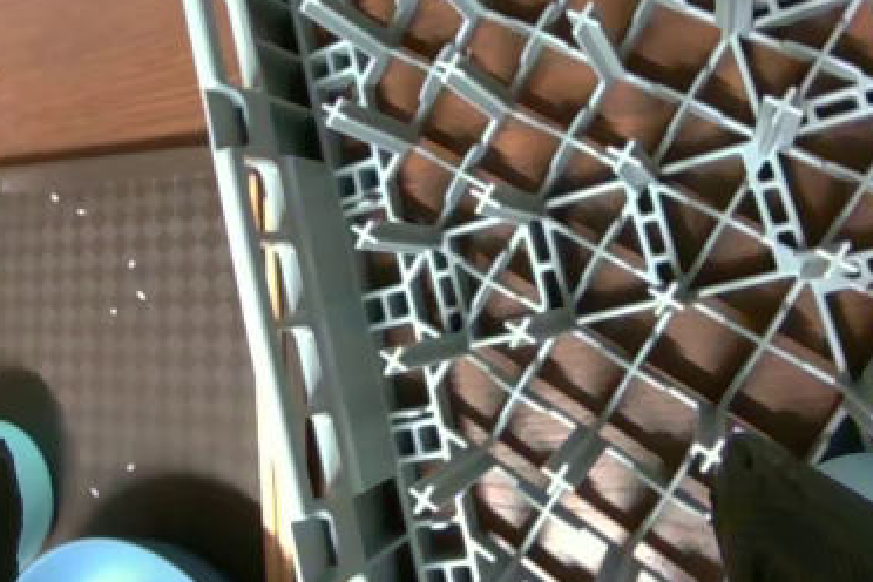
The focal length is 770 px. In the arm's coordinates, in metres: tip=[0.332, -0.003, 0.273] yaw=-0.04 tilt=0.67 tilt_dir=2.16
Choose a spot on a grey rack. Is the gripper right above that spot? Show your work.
Grey rack: at (470, 294)
Where the gripper would land: (630, 353)
Offset right in the picture ≈ -0.074 m
Offset up in the picture ≈ 0.025 m
Picture right, in the arm's axes = (cos(yaw), sin(yaw)) = (cos(-0.04), sin(-0.04)) = (0.999, -0.040)
Picture up, in the arm's axes = (-sin(yaw), cos(yaw)) = (0.040, 0.999)
Move = offset right * picture right + offset up * picture up = -0.074 * (0.999, -0.040) + 0.025 * (0.040, 0.999) = (-0.073, 0.028) m
New position = tip + move = (0.332, -0.003) + (-0.073, 0.028) = (0.259, 0.025) m
Length of the move = sqrt((-0.073)^2 + 0.028^2) = 0.078 m
Lined up (within 0.02 m)? 0.078 >= 0.02, so no
